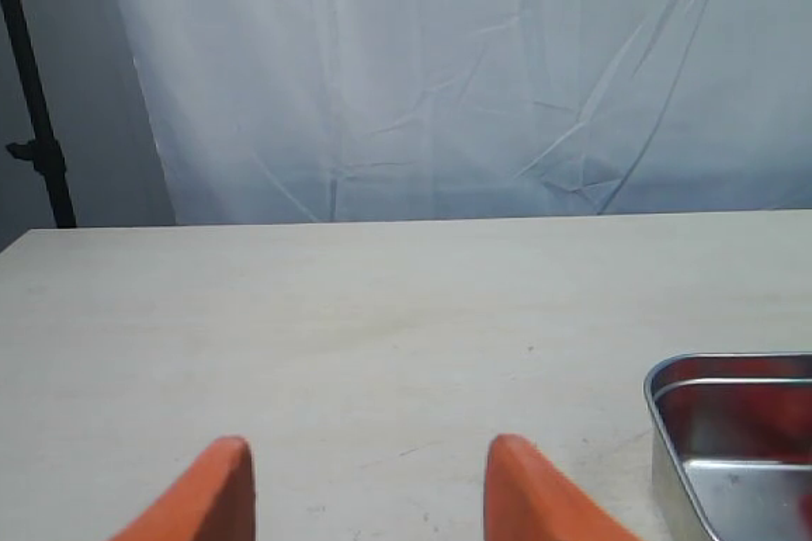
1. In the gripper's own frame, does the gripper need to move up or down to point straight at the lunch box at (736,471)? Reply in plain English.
The gripper should go down.
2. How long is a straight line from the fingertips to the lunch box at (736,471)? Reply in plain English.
Estimated at 33 centimeters.
